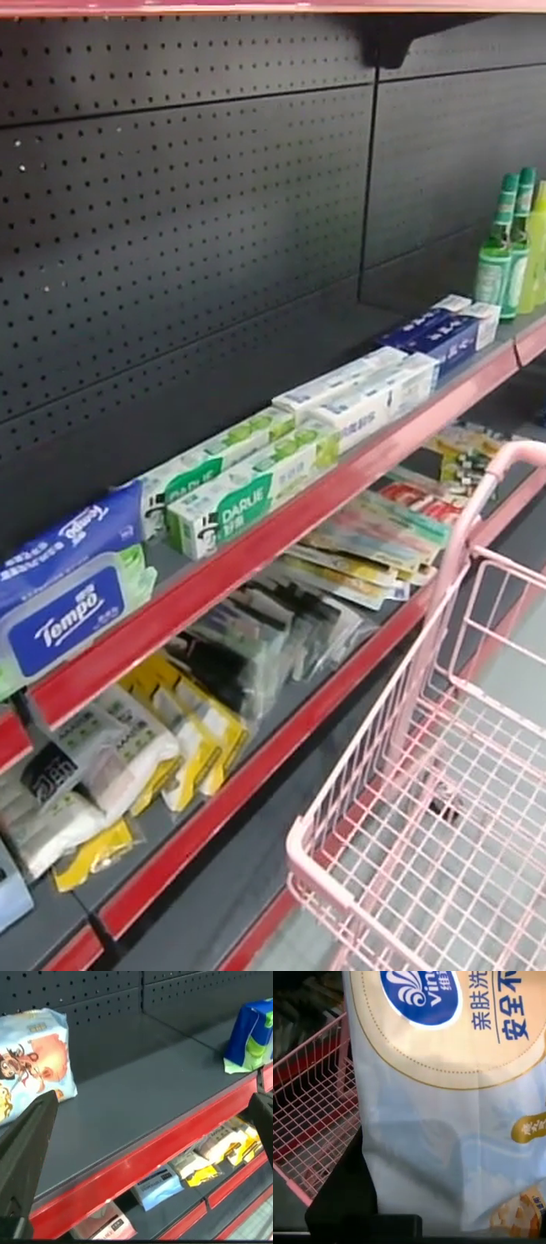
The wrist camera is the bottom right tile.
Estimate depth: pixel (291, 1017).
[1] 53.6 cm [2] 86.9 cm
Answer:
[2] 86.9 cm
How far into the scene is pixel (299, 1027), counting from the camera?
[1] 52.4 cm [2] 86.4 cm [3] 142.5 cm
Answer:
[2] 86.4 cm
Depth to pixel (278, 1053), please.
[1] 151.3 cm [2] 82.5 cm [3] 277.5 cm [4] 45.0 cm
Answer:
[2] 82.5 cm
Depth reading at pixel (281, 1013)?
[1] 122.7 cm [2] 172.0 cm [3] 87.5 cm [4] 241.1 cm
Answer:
[3] 87.5 cm
